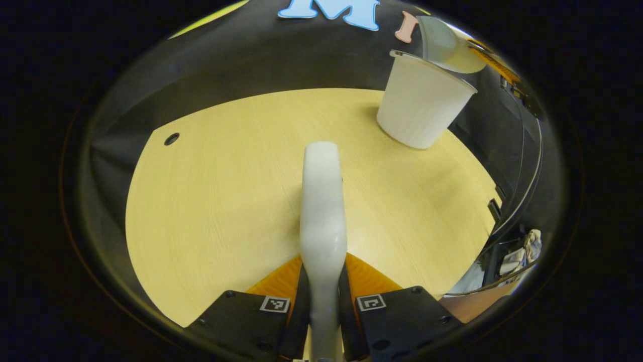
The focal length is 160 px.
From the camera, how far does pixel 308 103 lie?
442mm

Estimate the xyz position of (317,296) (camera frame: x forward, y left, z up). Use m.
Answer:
(0.100, 0.003, -0.107)

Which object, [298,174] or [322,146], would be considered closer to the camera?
[322,146]

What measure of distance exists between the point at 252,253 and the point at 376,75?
0.81 metres

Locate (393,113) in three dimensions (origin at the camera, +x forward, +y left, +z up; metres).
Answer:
(0.351, -0.189, 0.204)

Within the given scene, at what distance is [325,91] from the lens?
1.674ft

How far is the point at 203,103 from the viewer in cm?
36.1

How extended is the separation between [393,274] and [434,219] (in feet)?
0.54

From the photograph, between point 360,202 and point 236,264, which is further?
point 360,202

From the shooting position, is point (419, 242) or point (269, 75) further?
point (269, 75)

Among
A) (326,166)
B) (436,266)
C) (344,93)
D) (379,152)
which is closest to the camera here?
(326,166)

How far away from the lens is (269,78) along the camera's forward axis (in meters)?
0.40

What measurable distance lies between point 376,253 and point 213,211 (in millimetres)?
286

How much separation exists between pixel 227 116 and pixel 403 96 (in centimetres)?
47.7

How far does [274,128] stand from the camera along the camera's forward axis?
1.172ft

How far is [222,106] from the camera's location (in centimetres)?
39.6

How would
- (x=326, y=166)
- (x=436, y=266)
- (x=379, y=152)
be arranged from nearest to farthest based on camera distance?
(x=326, y=166) < (x=436, y=266) < (x=379, y=152)

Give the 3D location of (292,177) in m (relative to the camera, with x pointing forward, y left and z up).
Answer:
(0.287, 0.053, 0.010)

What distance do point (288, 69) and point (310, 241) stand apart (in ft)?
1.85

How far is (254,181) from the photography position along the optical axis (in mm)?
272

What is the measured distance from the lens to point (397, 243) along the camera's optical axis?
0.24 meters

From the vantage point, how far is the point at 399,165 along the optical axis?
1.133 ft

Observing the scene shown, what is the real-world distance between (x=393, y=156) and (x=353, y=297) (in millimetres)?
362
